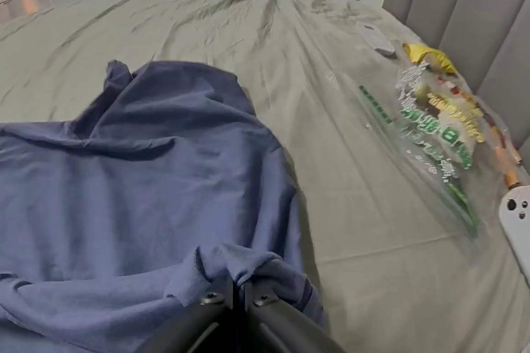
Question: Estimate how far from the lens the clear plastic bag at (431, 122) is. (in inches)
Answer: 9.7 inches.

